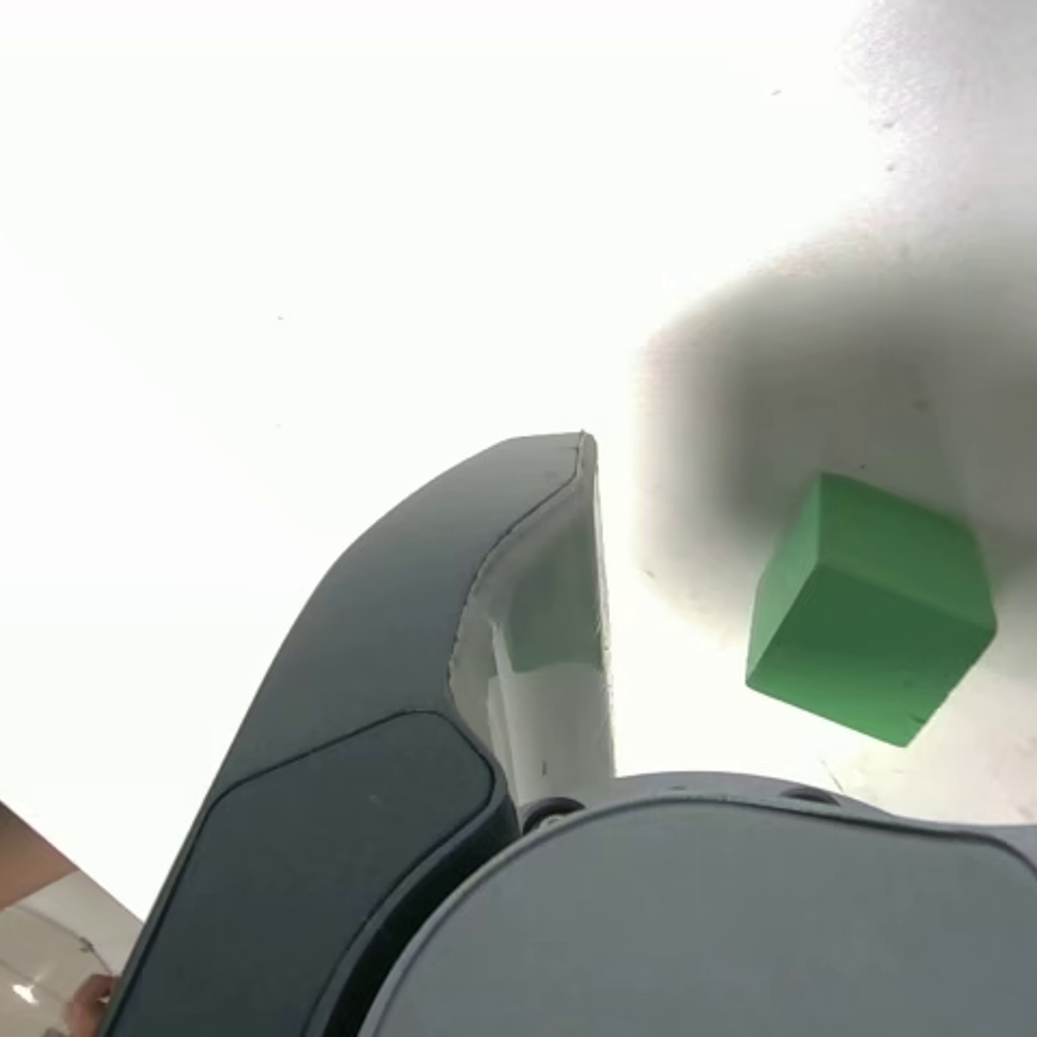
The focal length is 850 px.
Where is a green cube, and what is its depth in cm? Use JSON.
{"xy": [873, 616], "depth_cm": 17.5}
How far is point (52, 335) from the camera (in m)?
0.241
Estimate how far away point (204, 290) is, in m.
0.220
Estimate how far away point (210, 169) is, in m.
0.201
